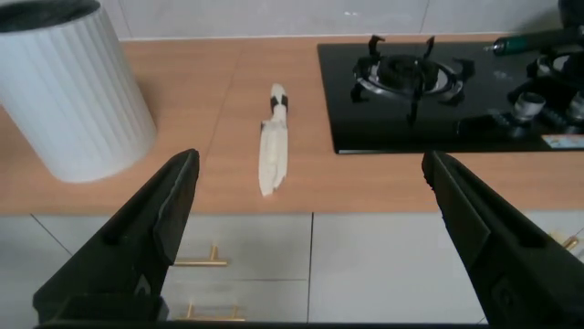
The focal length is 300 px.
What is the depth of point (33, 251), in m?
0.477
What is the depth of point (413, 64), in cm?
62.1
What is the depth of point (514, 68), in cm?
63.3
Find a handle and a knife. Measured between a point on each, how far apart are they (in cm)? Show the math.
Handle: at (213, 261), depth ≈ 47.7 cm
Knife: at (275, 126), depth ≈ 47.8 cm
Offset across the image ≈ 23.6 cm
Depth offset = 47.8 - 47.7 = 0.1 cm
Straight-line distance = √(offset across the image² + depth offset²) = √(23.6² + 0.1²) = 23.6 cm
